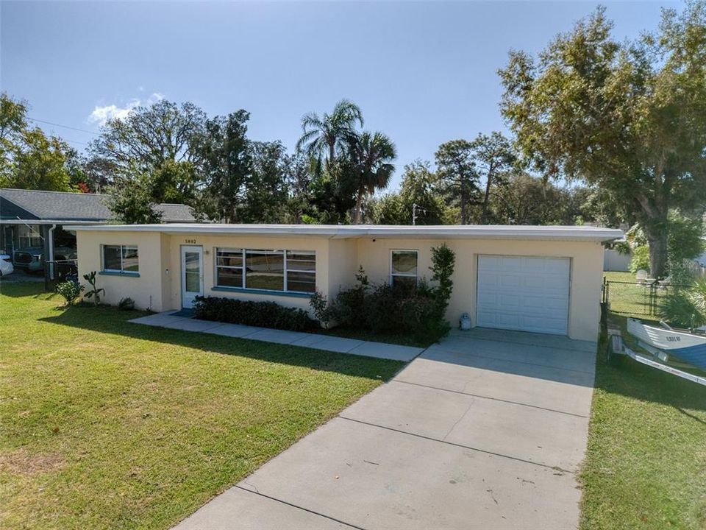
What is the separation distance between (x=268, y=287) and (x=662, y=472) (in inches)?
384

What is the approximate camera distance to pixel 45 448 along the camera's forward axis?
510cm

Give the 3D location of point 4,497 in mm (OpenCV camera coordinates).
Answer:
(-3312, 2207, 4191)

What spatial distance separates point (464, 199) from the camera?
43.8 m

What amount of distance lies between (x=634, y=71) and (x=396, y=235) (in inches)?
470

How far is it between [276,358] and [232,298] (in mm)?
4389

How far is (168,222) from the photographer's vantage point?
86.4ft

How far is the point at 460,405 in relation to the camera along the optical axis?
655 centimetres

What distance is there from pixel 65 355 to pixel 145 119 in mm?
40534

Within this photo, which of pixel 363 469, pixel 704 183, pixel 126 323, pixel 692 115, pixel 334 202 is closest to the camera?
pixel 363 469

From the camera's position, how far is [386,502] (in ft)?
13.7

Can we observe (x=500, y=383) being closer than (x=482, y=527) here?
No

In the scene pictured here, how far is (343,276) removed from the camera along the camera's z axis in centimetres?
1213

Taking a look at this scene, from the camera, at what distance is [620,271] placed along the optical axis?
31.4 metres

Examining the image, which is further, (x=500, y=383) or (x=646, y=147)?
(x=646, y=147)

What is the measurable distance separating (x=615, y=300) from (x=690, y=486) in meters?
14.9

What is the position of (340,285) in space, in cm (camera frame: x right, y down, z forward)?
(-35, 55, 1193)

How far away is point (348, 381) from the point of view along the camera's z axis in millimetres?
7477

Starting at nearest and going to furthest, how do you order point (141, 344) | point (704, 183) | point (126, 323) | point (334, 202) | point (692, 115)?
1. point (141, 344)
2. point (126, 323)
3. point (692, 115)
4. point (704, 183)
5. point (334, 202)

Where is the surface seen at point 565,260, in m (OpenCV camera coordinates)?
(5.16, -0.12, 10.72)

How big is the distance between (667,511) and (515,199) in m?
46.2

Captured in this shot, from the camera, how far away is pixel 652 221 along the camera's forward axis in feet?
62.6

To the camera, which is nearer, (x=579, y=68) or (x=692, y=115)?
(x=692, y=115)
